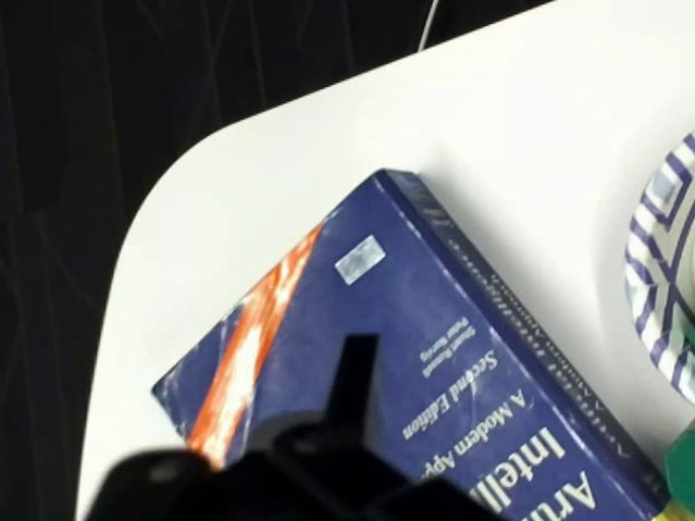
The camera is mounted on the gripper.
1. Is the point at <26, 453> or the patterned plate seen at <666, 205> the nearer one?
(a) the patterned plate seen at <666, 205> (b) the point at <26, 453>
(a) the patterned plate seen at <666, 205>
2. Tell me how far it is between the patterned plate seen at <666, 205> and the point at <605, 422>.
(a) 10.9 centimeters (b) 6.1 centimeters
(a) 10.9 centimeters
3. Compare the depth of the point at <605, 422> and the point at <82, 281>. Which is farther?
(a) the point at <82, 281> (b) the point at <605, 422>
(a) the point at <82, 281>
4. Can you tell how far the point at <365, 400> is from the camera?
(a) 6.3 centimeters (b) 26.5 centimeters (c) 12.9 centimeters (d) 3.1 centimeters
(c) 12.9 centimeters
5. Which has the larger depth value, the point at <394, 335> or the point at <13, 52>?
(a) the point at <394, 335> (b) the point at <13, 52>
(b) the point at <13, 52>
6. Let me know the depth of the point at <97, 221>.
(a) 87.1 centimeters (b) 43.2 centimeters (c) 175.9 centimeters
(c) 175.9 centimeters
